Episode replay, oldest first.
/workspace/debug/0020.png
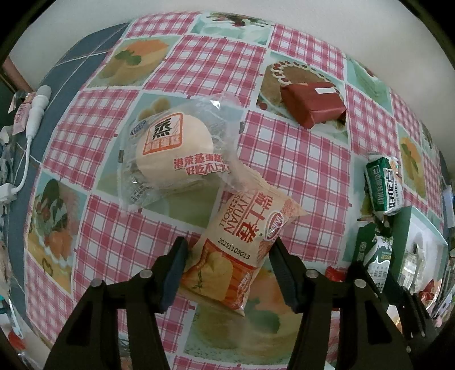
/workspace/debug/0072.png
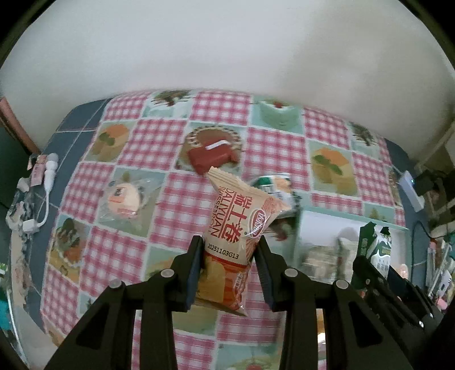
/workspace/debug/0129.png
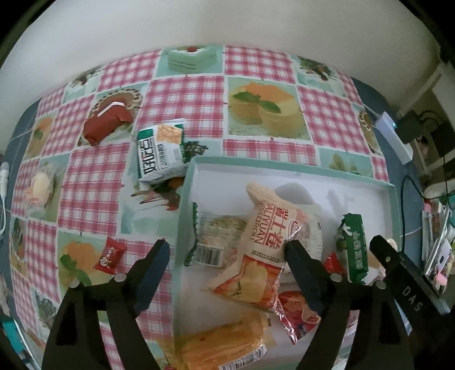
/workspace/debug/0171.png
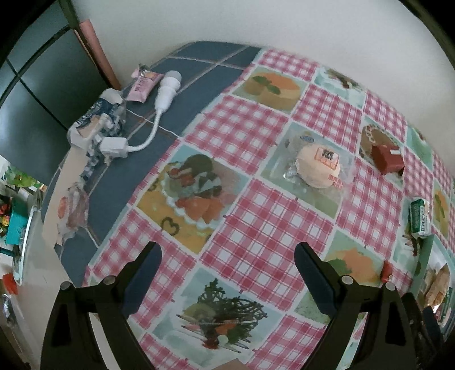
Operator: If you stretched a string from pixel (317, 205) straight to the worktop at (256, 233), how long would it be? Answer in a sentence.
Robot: Going straight from pixel (317, 205) to the worktop at (256, 233) covers 8.8 cm.
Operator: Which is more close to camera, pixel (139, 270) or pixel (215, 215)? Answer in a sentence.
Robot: Of pixel (139, 270) and pixel (215, 215), the lower depth value goes to pixel (139, 270).
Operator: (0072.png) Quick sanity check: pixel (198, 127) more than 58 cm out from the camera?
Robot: No.
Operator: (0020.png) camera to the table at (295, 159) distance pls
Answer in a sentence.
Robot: The range from the camera to the table at (295, 159) is 15.0 cm.
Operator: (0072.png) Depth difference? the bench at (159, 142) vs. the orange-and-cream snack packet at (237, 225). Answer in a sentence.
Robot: Along the optical axis, the bench at (159, 142) is offset behind the orange-and-cream snack packet at (237, 225) by 21.5 cm.
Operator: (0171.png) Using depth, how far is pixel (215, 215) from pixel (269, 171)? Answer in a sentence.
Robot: The distance from pixel (215, 215) to pixel (269, 171) is 9.0 cm.
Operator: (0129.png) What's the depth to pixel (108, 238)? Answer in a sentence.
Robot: Looking through the camera, pixel (108, 238) is about 16.7 cm away.
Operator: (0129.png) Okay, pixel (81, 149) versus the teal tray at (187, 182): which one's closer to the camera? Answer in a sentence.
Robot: Out of pixel (81, 149) and the teal tray at (187, 182), closest to the camera is the teal tray at (187, 182).
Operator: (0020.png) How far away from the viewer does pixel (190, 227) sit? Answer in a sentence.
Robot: Pixel (190, 227) has a depth from the camera of 13.3 cm.
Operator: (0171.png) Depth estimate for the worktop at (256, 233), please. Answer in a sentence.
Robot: From where the picture was taken, the worktop at (256, 233) is about 19.9 cm away.
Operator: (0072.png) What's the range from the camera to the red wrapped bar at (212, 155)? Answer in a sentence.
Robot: The red wrapped bar at (212, 155) is at a depth of 27.5 cm.
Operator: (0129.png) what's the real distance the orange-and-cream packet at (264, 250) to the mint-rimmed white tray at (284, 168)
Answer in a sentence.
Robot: A straight line from the orange-and-cream packet at (264, 250) to the mint-rimmed white tray at (284, 168) would be 9.9 cm long.
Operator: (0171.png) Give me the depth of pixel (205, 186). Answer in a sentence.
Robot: The camera sees pixel (205, 186) at a depth of 22.6 cm.
